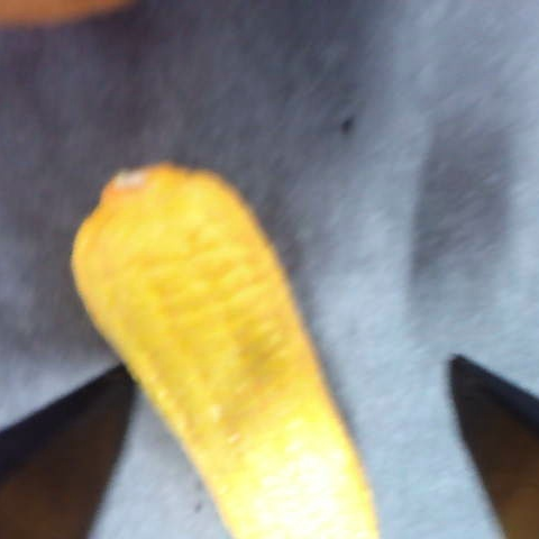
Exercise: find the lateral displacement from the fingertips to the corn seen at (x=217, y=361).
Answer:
16 mm left
